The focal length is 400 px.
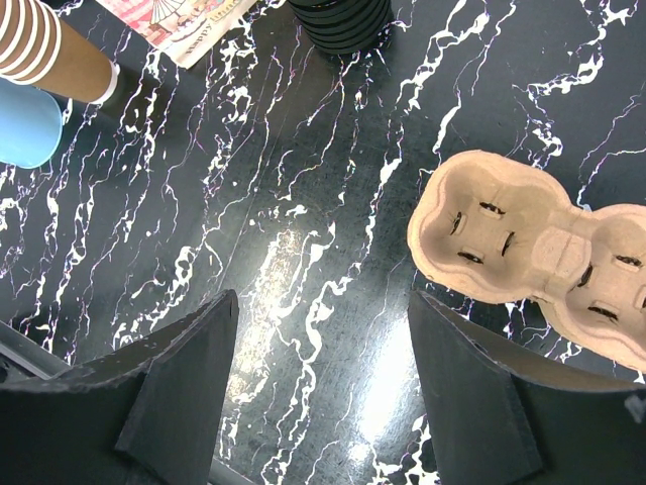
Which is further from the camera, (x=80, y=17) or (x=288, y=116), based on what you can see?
(x=80, y=17)

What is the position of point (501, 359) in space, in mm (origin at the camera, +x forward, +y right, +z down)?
(82, 37, 24)

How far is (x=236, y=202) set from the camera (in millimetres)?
439

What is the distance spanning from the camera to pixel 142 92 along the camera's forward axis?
481 mm

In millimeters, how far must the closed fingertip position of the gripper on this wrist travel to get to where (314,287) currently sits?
261

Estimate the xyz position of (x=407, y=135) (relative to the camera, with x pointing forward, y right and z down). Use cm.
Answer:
(38.9, 7.9, -10.9)

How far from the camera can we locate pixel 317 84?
1.372 ft

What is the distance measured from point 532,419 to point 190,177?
17.80 inches

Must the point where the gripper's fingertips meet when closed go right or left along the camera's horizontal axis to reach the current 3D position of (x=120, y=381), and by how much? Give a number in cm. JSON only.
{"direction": "left", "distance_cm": 3.4}

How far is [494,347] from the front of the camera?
0.296 feet

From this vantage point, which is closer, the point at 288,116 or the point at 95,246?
the point at 288,116

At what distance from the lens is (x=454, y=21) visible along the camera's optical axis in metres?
0.381

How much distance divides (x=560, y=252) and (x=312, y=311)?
0.232 m

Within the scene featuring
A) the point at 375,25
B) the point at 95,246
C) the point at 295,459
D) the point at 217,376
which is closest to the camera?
the point at 217,376

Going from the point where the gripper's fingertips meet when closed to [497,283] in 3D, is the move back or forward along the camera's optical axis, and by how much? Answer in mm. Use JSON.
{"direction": "forward", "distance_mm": 145}

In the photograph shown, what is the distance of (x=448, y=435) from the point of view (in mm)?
103

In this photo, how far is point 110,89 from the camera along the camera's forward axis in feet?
1.602

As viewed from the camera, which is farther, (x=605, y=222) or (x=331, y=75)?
(x=331, y=75)

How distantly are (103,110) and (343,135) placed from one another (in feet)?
1.049

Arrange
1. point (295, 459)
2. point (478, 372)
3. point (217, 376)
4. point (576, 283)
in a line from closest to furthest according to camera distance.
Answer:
point (478, 372)
point (217, 376)
point (576, 283)
point (295, 459)

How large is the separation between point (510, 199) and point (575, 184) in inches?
3.26

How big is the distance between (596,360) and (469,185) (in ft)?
0.616

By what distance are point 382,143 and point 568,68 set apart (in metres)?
0.178

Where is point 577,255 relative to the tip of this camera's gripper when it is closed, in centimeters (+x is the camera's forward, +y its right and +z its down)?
(12.7, 17.8, -1.4)

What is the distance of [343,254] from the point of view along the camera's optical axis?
40.2cm

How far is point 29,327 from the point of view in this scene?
516 millimetres

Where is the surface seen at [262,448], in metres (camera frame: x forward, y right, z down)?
(0.418, -0.068, 0.214)
